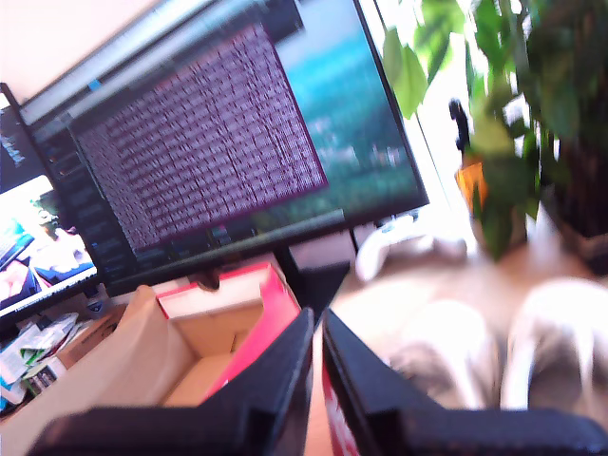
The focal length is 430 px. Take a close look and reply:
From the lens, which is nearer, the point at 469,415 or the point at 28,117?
the point at 469,415

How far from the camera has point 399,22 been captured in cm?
44.5

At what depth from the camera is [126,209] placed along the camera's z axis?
645mm

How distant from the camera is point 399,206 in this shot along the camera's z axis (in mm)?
480

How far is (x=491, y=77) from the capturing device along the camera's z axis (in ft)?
1.354

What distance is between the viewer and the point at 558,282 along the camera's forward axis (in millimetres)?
440

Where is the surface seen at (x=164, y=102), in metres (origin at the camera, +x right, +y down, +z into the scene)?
(-0.183, -0.160, 0.550)

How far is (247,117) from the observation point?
512 mm

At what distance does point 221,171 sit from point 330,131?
0.520 ft

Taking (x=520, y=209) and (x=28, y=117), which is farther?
(x=28, y=117)

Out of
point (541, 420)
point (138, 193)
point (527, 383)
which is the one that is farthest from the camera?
point (138, 193)

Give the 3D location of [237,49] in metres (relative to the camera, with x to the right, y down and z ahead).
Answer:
(-0.081, -0.200, 0.486)

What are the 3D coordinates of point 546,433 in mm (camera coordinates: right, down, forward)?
(29, 25, 53)

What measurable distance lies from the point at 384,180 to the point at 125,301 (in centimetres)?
65.2

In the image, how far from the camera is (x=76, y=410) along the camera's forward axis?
0.485 metres

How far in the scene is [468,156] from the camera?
475 millimetres

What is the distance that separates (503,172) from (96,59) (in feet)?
1.700

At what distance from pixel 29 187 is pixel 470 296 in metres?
0.723

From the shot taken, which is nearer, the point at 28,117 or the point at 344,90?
the point at 344,90

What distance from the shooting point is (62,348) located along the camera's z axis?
779mm

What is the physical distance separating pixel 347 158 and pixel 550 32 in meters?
0.217

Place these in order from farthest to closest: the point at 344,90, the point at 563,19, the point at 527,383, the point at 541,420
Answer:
the point at 344,90 > the point at 563,19 > the point at 527,383 > the point at 541,420

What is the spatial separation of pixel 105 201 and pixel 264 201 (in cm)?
27.4
